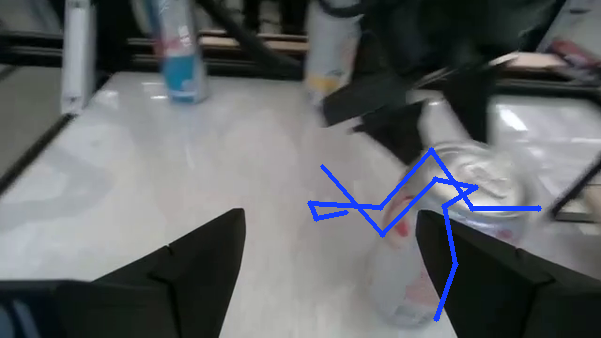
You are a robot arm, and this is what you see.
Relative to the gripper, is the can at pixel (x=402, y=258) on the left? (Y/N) N.
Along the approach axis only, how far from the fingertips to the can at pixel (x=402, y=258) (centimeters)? Around 4.6cm.
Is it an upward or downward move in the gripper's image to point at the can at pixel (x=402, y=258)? Down.
